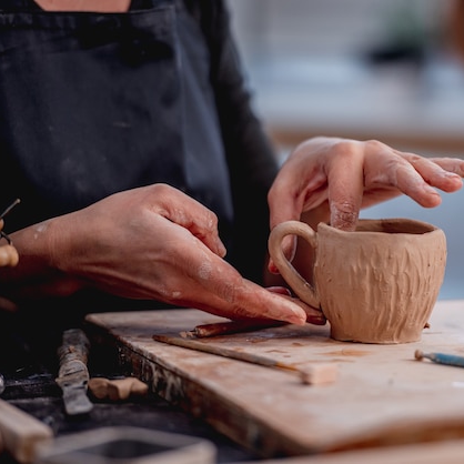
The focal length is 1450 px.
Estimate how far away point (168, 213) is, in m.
0.927
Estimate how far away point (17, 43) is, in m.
1.047
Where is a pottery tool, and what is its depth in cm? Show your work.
Pixel: (255, 359)
Opposite edges: (153, 336), (335, 379)
Apparent size = sqrt((335 - 153)**2 + (379 - 336)**2) = 187 px
Actual size ~ 10.4 cm
Depth = focal length * actual size / apparent size = 1450 * 10.4 / 187 = 80.6 cm
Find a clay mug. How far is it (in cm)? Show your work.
Pixel: (369, 276)
Opposite edges: (271, 256), (440, 288)
Apparent size = sqrt((440 - 271)**2 + (288 - 256)**2) = 172 px
Actual size ~ 10.8 cm
Depth = focal length * actual size / apparent size = 1450 * 10.8 / 172 = 91.0 cm
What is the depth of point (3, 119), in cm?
104.0
